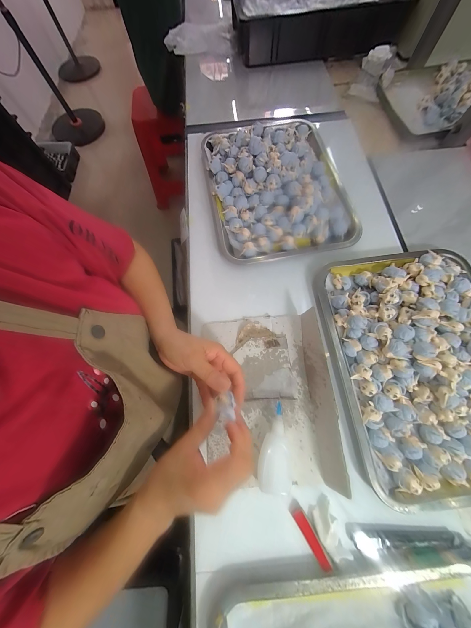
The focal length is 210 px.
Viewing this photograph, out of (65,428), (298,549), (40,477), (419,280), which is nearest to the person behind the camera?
(40,477)

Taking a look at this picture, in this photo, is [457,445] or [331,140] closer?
[457,445]

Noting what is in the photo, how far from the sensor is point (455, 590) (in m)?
0.241

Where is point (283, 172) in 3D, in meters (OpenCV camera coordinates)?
(0.093, -0.271, 0.400)

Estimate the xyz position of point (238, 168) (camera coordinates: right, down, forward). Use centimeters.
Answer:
(0.6, -28.3, 40.7)

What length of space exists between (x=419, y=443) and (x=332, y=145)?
69.6 centimetres

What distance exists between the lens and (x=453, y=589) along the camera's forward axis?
24.1 cm

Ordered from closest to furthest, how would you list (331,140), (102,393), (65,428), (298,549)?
1. (65,428)
2. (102,393)
3. (298,549)
4. (331,140)

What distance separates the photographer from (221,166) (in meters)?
0.421

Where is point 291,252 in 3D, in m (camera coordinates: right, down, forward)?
(0.100, -0.110, 0.377)

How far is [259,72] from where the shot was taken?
0.768 metres

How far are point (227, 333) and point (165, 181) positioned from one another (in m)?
1.567

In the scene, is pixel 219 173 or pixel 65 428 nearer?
pixel 65 428

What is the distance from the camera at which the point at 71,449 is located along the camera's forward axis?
192mm

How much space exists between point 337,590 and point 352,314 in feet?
1.080

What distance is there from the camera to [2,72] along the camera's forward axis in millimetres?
1499

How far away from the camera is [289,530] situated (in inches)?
10.70

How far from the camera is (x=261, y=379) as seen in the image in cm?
32.2

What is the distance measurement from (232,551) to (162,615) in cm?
42.7

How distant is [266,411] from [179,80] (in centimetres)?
108.6

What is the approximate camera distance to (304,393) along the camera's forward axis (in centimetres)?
31.4

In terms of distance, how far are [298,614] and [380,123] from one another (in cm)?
91.7

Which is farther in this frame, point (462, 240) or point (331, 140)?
point (331, 140)
